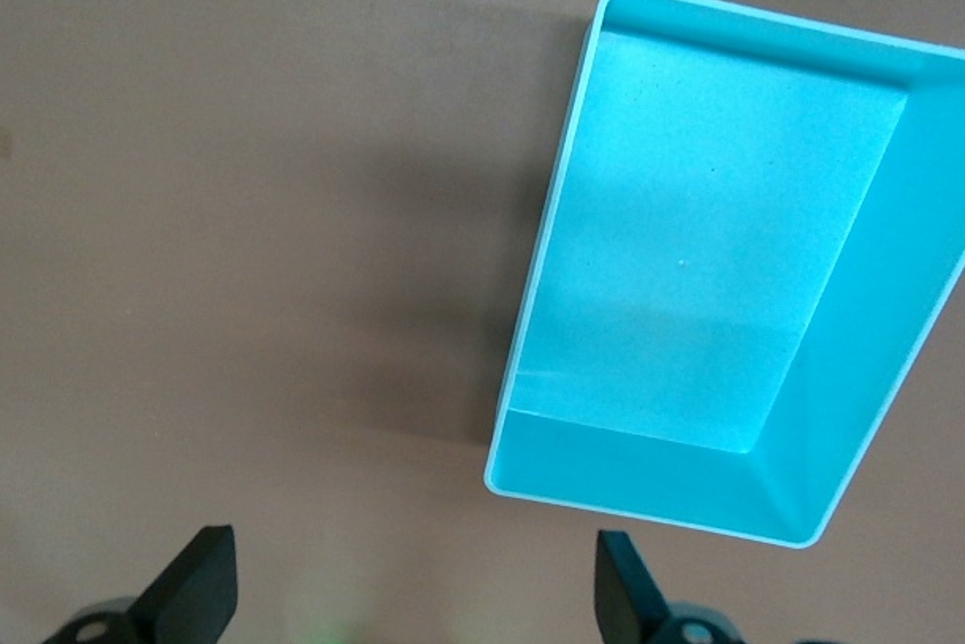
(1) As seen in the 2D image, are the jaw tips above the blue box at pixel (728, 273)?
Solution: No.
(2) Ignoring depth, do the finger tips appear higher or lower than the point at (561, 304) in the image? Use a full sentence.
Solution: The finger tips are lower in the image.
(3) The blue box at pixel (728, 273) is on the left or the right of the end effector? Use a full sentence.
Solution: To grasp the blue box at pixel (728, 273), the jaws have to slide right.
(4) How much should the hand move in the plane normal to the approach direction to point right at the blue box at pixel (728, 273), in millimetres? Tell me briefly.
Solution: It's 216mm to the right and 62mm up.
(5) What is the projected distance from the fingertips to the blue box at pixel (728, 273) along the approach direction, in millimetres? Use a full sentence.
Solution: To be level with the blue box at pixel (728, 273), the gripper must still advance 309mm.
